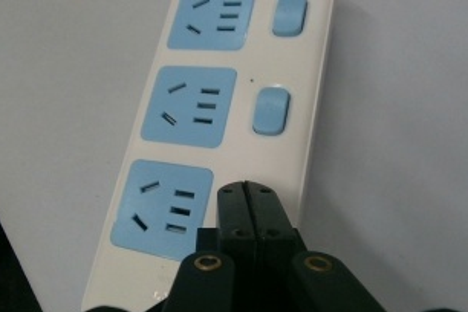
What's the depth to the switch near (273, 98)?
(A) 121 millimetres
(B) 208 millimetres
(A)
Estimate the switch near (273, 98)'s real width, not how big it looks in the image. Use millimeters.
11 millimetres.
